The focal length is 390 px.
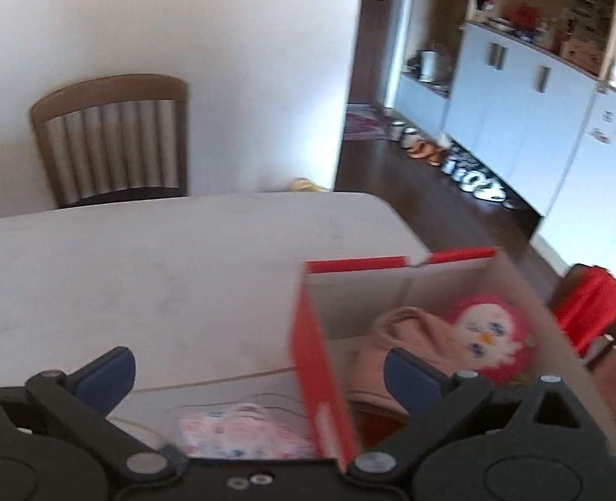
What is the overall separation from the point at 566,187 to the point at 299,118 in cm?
138.5

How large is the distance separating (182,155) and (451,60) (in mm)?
2231

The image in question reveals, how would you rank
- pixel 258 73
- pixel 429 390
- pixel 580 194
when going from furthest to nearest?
pixel 580 194
pixel 258 73
pixel 429 390

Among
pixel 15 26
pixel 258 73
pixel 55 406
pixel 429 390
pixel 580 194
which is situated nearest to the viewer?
pixel 55 406

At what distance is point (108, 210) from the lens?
48.5 centimetres

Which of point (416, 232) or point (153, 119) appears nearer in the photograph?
point (153, 119)

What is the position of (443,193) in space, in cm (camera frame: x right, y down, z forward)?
(80.3, -33.3, 217.6)

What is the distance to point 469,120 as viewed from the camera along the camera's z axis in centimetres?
220.1

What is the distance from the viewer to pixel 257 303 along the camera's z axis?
0.40m

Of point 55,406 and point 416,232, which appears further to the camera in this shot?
point 416,232

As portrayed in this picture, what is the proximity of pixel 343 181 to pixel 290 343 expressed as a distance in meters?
1.81

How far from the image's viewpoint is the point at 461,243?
5.970 feet

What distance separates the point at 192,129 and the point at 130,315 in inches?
35.54

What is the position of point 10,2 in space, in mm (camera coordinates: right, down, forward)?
(-772, -688, 643)

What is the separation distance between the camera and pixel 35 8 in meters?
0.69

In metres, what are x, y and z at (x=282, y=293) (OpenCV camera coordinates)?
(-0.028, 0.047, 0.417)

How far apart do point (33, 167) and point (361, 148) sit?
196.5cm

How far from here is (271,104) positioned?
3.843 feet

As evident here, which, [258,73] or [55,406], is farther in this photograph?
[258,73]

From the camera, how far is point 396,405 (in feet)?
0.79

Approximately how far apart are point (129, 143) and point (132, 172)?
0.311ft

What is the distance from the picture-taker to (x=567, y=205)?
1619 mm

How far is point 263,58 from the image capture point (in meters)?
1.06
